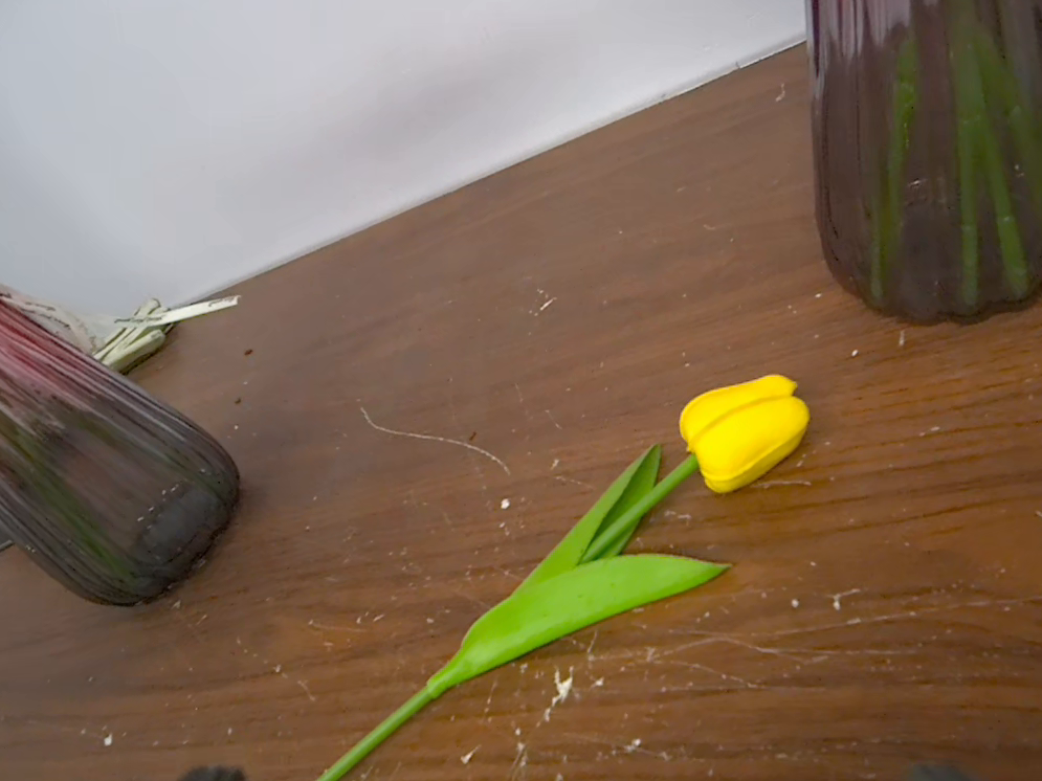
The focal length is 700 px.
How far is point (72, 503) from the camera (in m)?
0.352
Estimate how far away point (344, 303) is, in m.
0.554
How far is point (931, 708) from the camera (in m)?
0.191
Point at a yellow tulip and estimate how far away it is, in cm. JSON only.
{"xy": [745, 423], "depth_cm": 25.3}
